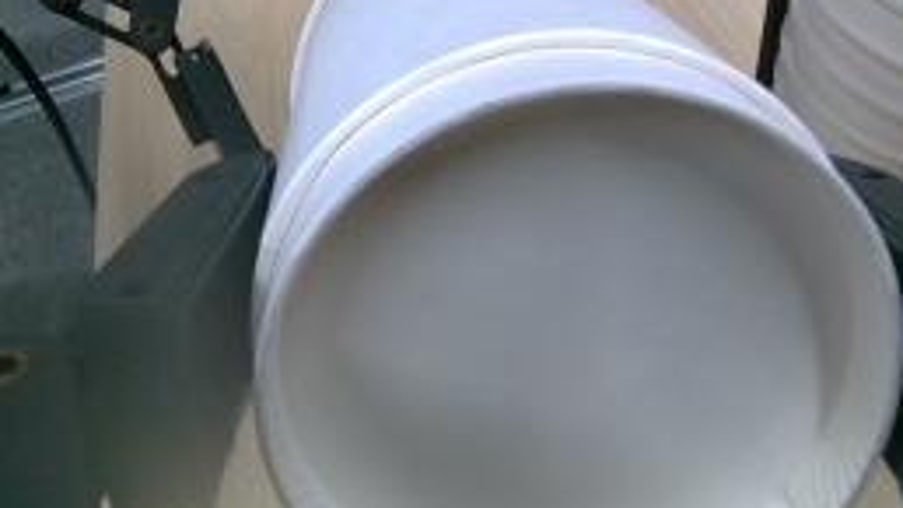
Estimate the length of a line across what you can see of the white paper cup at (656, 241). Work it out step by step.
True size ≈ 5.8 cm
Endpoints: (264, 241), (880, 241)
Size in pixels = 880 − 264 = 616 px
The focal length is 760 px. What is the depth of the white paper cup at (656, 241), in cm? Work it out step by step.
Depth = focal length × true size / size in pixels = 760 × 5.8 / 616 = 7.2 cm
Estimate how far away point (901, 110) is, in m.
0.176
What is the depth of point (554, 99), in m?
0.067
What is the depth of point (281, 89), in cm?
35.5
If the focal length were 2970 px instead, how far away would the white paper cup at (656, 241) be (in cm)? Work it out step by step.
Depth = focal length × true size / size in pixels = 2970 × 5.8 / 616 = 28.0 cm
